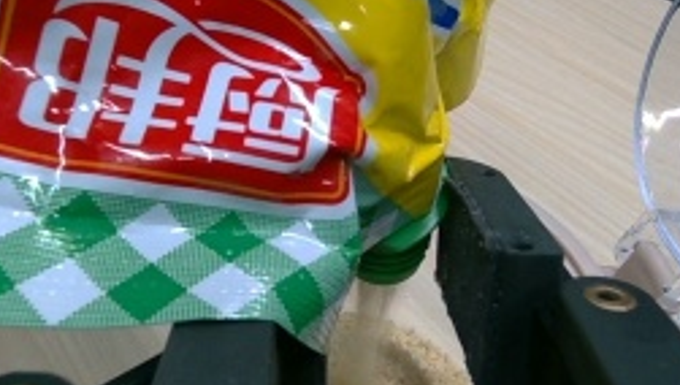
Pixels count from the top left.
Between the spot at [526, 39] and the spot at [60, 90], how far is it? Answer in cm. I'd say 38.7 cm.
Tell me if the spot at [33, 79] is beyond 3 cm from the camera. Yes
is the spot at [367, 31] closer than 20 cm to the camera Yes
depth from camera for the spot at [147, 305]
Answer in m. Roughly 0.067 m from the viewpoint.
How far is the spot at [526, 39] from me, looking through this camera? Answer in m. Close to 0.405 m.
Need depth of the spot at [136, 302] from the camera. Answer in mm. Estimated at 67 mm.
